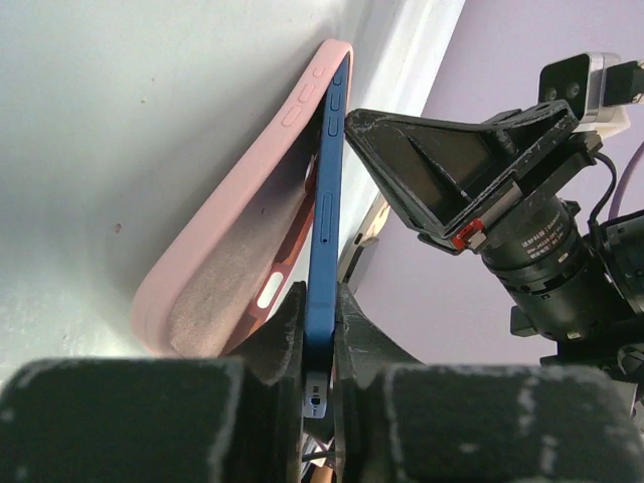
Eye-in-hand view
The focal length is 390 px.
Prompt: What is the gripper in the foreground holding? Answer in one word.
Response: Case

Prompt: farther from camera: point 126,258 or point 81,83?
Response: point 126,258

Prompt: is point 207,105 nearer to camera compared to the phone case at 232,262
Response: yes

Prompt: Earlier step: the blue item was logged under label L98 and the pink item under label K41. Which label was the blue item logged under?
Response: Label L98

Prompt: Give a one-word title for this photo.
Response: Robotics

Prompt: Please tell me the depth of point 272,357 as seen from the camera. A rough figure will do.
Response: 79 millimeters

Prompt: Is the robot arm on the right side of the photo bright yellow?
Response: No, the robot arm on the right is black.

